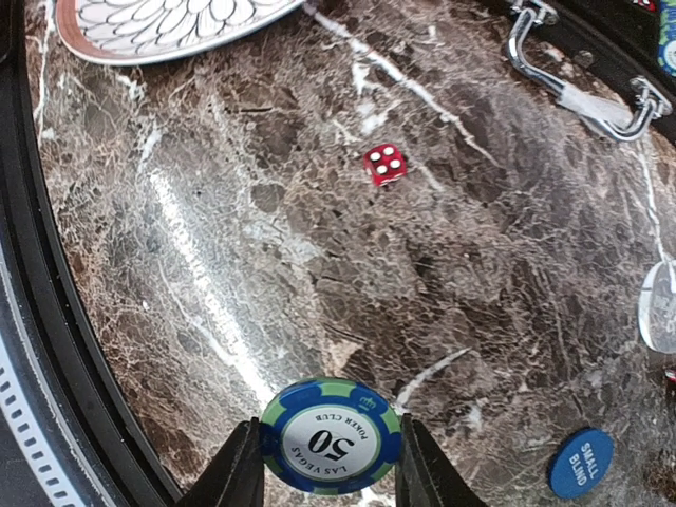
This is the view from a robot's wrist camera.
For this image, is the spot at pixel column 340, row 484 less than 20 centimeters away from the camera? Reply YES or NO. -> YES.
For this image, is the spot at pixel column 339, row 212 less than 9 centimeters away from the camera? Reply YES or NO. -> NO.
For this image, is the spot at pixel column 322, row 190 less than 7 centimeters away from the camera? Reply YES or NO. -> NO.
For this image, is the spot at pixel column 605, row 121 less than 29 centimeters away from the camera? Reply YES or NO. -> YES.
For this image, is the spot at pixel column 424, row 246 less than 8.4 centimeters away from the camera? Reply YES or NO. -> NO.
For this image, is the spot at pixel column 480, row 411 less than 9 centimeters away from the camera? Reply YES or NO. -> NO.
